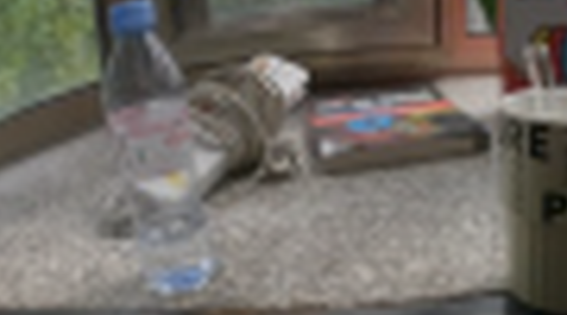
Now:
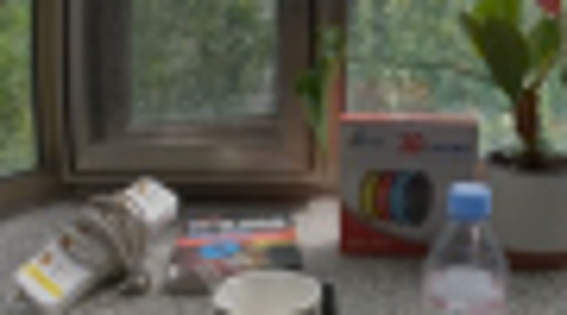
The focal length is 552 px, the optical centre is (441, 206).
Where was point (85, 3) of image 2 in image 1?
out of view
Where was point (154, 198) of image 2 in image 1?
[281, 72]
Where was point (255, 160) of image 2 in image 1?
[373, 42]
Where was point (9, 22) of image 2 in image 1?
out of view
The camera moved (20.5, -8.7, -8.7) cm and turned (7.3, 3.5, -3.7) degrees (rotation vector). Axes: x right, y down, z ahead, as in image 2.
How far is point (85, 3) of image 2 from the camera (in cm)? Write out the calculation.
Match in image 1: out of view, so can't triangulate
Depth by eye ≈ 89.6 cm
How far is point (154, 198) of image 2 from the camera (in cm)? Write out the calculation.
Match in image 1: (281, 72)
Lens distortion: too large to triangulate
Depth by eye ≈ 77.7 cm
